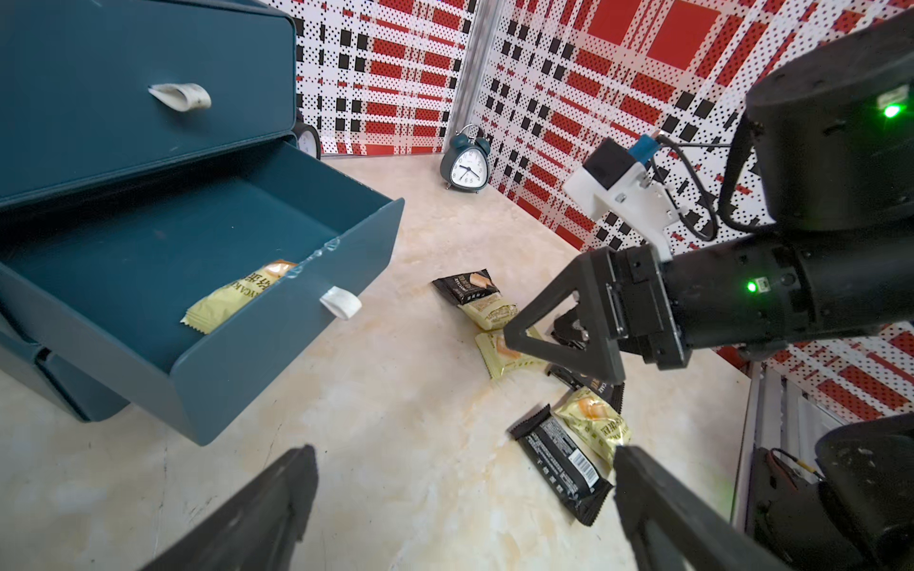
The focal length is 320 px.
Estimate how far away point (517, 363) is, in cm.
35.3
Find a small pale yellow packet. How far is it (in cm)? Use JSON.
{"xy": [207, 314], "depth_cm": 18.9}
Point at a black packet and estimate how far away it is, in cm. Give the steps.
Position in the image: (566, 468)
Endpoints: (546, 480), (582, 452)
Size in the image = √((582 − 546)² + (480 − 452)²) = 46 px
Real size ≈ 4.2 cm
Depth = focal length × real size ÷ size in the image = 320 × 4.2 ÷ 46 = 29.2 cm
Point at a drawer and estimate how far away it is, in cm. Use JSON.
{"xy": [87, 127], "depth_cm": 14.9}
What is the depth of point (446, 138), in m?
0.81
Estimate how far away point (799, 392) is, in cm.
49.3
